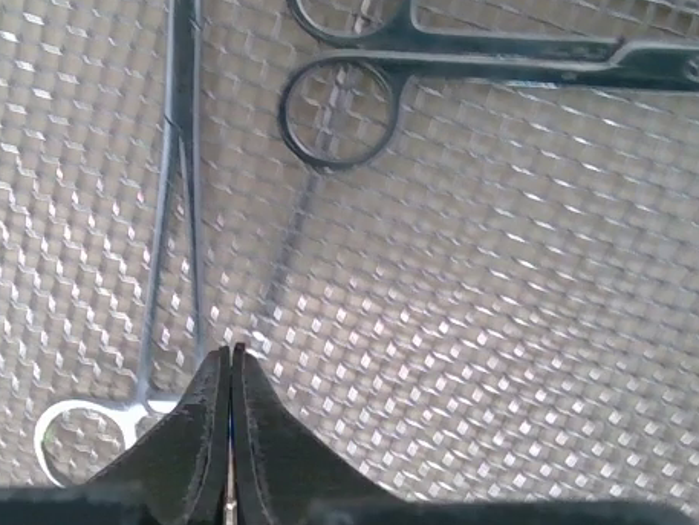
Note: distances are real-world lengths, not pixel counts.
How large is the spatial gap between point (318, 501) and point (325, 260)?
0.097m

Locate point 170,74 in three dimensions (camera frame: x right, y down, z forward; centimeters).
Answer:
(-4.1, -4.3, 14.8)

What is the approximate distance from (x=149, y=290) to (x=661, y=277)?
0.415 ft

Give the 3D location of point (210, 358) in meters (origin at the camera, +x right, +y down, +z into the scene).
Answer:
(-0.029, 0.020, 0.132)

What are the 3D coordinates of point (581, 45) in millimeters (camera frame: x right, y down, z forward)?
(49, -47, 155)

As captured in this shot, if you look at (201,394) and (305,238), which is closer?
(201,394)

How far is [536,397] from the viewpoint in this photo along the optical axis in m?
0.181

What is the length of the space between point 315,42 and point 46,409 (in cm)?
11.7

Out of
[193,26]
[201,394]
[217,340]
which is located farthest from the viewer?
[217,340]

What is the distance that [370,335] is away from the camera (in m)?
0.171

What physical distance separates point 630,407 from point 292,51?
0.412 ft

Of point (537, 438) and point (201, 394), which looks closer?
point (201, 394)

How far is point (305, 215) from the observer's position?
0.161m

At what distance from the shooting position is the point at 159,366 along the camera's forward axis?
0.168 meters

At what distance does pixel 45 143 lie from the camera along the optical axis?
0.149 metres

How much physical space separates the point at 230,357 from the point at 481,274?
6.8 cm

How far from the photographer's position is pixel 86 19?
14.3 centimetres

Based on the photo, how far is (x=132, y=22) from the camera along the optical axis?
145 mm

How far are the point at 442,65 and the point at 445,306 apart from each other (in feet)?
0.190

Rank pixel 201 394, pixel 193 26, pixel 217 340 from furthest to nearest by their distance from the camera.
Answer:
pixel 217 340
pixel 193 26
pixel 201 394

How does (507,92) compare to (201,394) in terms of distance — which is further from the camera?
(507,92)

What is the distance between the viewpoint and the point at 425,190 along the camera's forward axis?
16.3 centimetres

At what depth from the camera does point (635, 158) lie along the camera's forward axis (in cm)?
16.6
